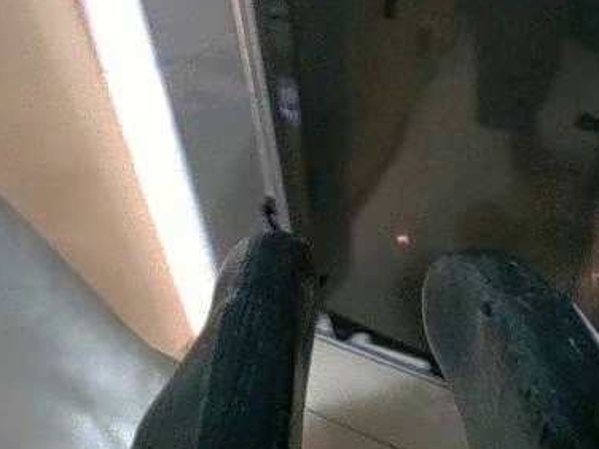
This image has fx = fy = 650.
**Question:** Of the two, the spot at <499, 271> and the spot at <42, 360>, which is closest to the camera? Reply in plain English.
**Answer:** It's the spot at <499, 271>.

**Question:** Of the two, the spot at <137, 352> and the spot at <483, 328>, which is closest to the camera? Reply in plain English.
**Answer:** It's the spot at <483, 328>.

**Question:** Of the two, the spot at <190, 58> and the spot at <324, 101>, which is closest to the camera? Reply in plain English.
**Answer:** It's the spot at <190, 58>.

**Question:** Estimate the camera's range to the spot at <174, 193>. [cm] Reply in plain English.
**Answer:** 73.9 centimeters or so.

